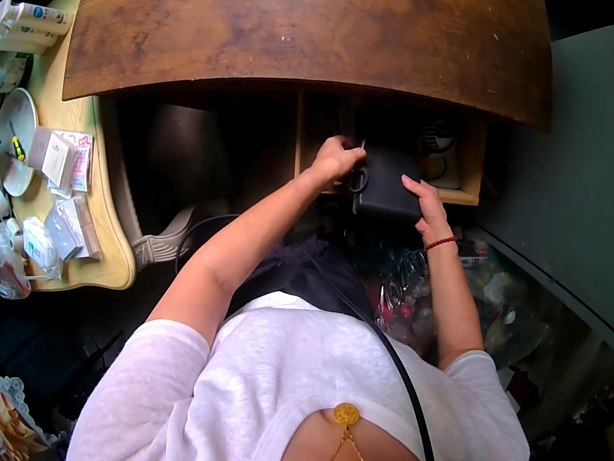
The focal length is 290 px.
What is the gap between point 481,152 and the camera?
20.38 inches

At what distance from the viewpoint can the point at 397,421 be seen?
0.199m

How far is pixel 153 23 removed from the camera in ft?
1.065

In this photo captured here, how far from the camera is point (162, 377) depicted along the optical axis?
0.575ft

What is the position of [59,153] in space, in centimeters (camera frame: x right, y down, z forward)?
(-56.2, -17.0, 46.2)

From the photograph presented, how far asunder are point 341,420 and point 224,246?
0.731 feet

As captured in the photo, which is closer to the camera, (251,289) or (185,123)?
(251,289)

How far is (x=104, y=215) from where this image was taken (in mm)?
543

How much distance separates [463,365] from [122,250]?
685mm

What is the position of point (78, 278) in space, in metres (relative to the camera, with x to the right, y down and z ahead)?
(-0.630, 0.135, 0.611)

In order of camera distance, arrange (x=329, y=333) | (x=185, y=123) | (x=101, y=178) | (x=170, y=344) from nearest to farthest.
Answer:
(x=170, y=344) < (x=329, y=333) < (x=101, y=178) < (x=185, y=123)

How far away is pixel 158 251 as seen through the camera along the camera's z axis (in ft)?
2.337

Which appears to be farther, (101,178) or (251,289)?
(101,178)

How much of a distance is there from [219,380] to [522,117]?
20.22 inches

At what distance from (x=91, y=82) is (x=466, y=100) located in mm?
613

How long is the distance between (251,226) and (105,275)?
0.508 metres

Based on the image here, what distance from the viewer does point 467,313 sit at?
381mm

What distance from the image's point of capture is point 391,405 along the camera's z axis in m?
0.213

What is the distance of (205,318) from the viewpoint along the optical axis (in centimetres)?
26.1

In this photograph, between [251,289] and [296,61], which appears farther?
[251,289]

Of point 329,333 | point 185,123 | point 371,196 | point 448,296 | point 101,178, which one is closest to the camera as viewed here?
point 329,333

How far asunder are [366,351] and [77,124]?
719mm

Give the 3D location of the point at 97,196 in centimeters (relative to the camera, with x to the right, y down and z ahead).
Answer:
(-47.4, -7.4, 52.9)
